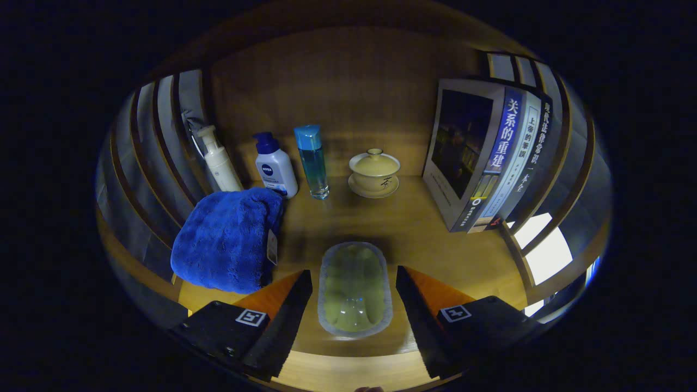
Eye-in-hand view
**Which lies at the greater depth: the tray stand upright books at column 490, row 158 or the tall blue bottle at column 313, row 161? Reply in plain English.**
In this photo, of the tray stand upright books at column 490, row 158 and the tall blue bottle at column 313, row 161, the more distant one is the tall blue bottle.

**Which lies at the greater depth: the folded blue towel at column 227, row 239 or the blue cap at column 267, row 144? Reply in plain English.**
In this photo, of the folded blue towel at column 227, row 239 and the blue cap at column 267, row 144, the more distant one is the blue cap.

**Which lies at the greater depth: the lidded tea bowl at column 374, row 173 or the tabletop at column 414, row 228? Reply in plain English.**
In this photo, of the lidded tea bowl at column 374, row 173 and the tabletop at column 414, row 228, the more distant one is the lidded tea bowl.

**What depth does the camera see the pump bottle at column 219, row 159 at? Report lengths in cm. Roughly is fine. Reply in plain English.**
The pump bottle at column 219, row 159 is at a depth of 25 cm.

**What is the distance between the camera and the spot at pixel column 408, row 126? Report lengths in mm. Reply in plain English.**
The distance from the camera to the spot at pixel column 408, row 126 is 284 mm.

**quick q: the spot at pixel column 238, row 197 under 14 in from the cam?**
Yes.

